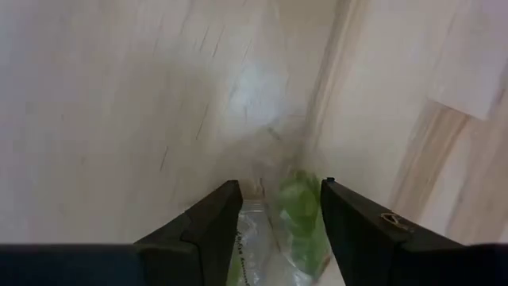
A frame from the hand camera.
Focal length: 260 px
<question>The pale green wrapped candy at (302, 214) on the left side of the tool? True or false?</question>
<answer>False.</answer>
